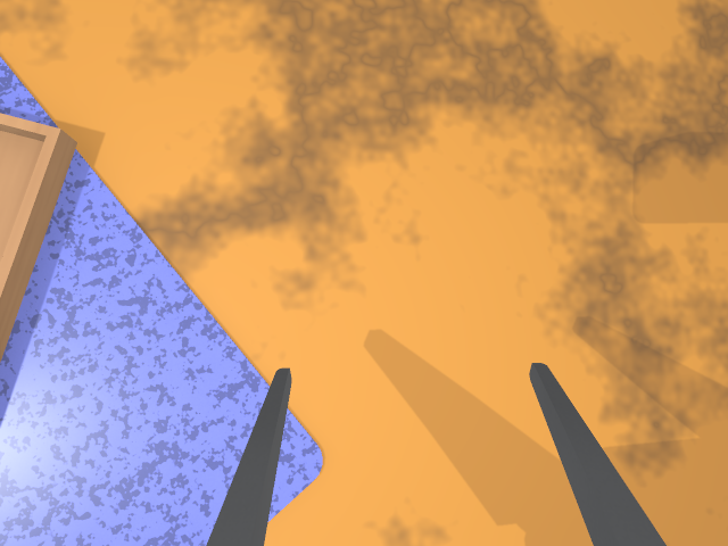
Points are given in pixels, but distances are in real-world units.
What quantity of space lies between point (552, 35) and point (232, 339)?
0.197 metres

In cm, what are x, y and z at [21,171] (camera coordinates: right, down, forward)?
(-12.6, -3.7, 16.2)

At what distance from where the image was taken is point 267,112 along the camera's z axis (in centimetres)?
18.2

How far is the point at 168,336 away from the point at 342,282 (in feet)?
0.225

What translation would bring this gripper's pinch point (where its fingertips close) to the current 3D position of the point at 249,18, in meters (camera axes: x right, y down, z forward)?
(-0.062, -0.137, 0.054)

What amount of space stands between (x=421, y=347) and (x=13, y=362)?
14.9 cm

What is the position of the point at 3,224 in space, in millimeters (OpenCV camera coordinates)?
(-130, -17, 159)

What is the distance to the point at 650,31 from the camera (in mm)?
212

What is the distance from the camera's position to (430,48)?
19.5 centimetres

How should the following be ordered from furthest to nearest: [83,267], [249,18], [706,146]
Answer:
[706,146] > [249,18] > [83,267]

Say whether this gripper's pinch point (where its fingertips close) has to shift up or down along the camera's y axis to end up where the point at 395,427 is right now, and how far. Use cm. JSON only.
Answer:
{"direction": "down", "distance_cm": 3.1}

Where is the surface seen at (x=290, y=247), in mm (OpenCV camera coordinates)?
(-29, -10, 176)

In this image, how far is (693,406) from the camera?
19.0 centimetres

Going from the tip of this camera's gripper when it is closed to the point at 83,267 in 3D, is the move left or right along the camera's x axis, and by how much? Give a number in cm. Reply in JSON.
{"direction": "left", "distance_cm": 11.8}

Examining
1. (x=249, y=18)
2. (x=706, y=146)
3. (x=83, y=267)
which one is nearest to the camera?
(x=83, y=267)

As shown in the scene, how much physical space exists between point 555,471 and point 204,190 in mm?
181

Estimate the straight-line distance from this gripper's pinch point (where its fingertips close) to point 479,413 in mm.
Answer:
62

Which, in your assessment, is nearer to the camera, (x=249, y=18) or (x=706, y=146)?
(x=249, y=18)

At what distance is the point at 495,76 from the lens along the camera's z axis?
19.8 centimetres

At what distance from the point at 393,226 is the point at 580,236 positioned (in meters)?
0.084

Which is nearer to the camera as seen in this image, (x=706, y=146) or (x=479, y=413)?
(x=479, y=413)

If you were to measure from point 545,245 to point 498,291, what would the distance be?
30 millimetres

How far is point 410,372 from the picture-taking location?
17.6cm

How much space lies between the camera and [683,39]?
0.214m

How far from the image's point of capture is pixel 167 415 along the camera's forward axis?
161 mm

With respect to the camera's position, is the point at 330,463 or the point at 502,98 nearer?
the point at 330,463

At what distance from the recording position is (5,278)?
0.488 ft
